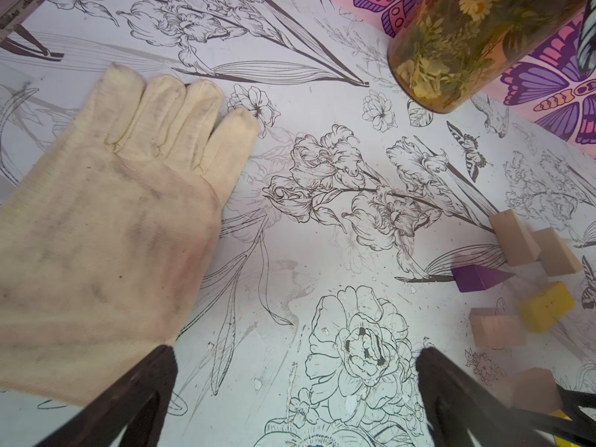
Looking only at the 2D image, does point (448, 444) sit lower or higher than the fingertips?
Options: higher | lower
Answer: lower
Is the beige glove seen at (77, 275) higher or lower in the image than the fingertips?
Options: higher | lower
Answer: higher
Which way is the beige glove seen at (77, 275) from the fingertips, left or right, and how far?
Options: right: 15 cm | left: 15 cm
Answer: left: 15 cm
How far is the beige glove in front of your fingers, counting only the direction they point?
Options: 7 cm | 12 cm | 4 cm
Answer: 7 cm
